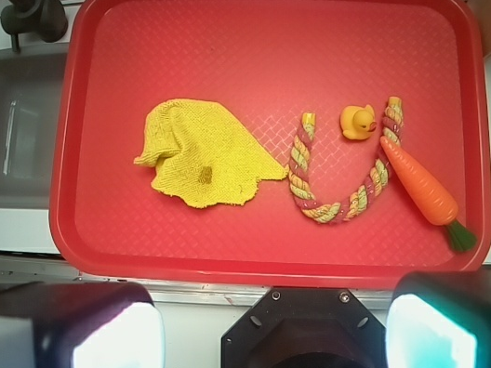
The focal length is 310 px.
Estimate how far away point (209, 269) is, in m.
0.280
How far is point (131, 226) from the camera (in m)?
0.297
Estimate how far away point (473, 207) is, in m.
0.280
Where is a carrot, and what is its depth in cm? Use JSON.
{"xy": [429, 194], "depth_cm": 26.6}
